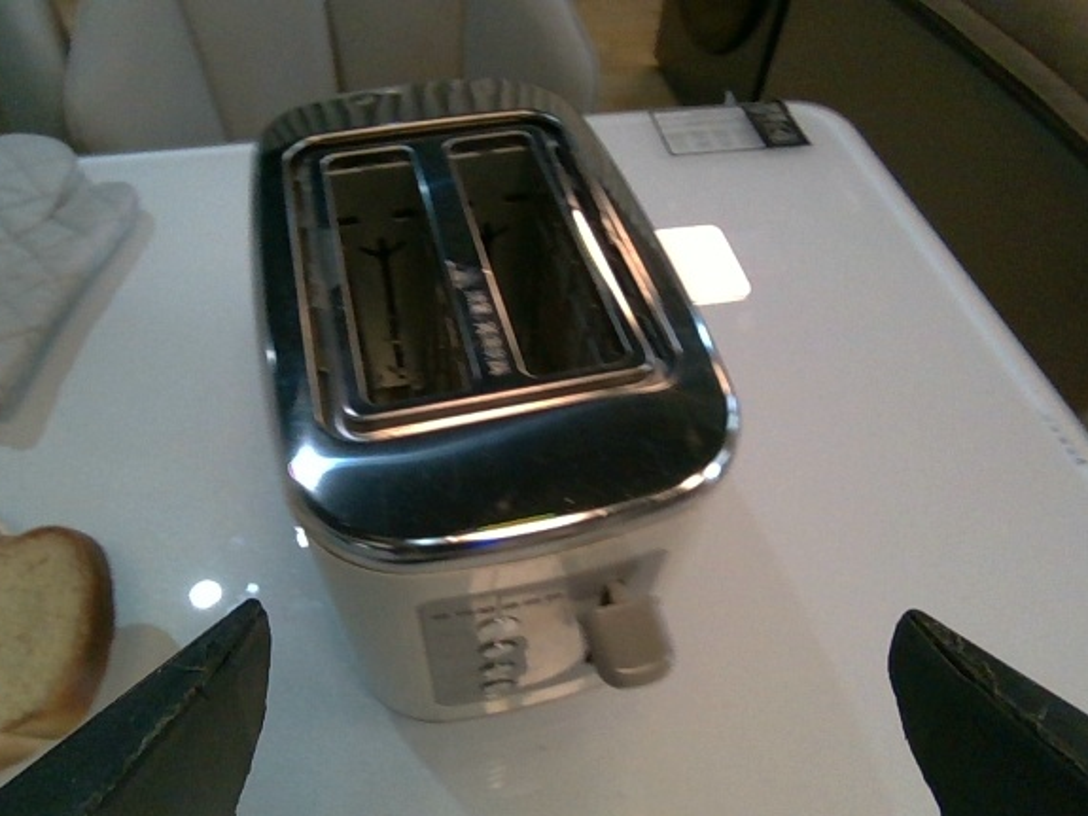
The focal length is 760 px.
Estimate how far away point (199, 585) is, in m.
0.405
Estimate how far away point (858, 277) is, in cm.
58.0
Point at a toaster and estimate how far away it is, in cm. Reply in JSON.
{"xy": [506, 411], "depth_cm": 23.6}
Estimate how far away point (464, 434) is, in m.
0.230
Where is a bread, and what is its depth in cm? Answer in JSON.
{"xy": [14, 616], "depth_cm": 32.8}
